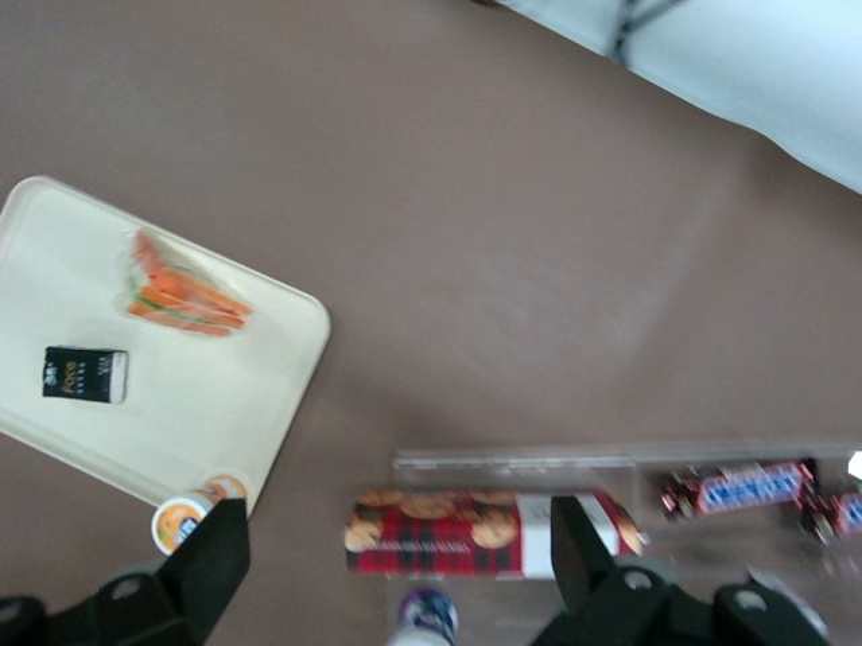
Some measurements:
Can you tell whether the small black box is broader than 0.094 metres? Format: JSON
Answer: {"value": false}
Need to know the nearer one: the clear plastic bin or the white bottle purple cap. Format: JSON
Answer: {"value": "white bottle purple cap"}
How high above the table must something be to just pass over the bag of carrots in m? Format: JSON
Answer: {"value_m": 0.084}
